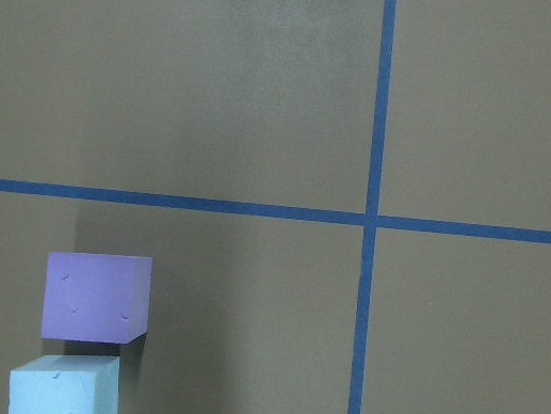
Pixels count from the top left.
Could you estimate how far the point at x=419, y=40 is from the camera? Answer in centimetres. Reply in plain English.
The distance between the lens and the point at x=419, y=40 is 42.4 centimetres.
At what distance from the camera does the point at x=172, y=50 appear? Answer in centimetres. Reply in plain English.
Looking through the camera, the point at x=172, y=50 is about 41.5 centimetres away.
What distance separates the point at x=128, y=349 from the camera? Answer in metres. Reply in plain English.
The point at x=128, y=349 is at a depth of 0.392 metres.
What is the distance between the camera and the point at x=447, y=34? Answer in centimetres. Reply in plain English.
Seen from the camera, the point at x=447, y=34 lies at a depth of 42.5 centimetres.
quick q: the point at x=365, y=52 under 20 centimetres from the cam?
No.
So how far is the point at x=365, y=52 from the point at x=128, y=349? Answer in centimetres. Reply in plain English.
A string stretched from the point at x=365, y=52 to the point at x=128, y=349 would measure 31.4 centimetres.
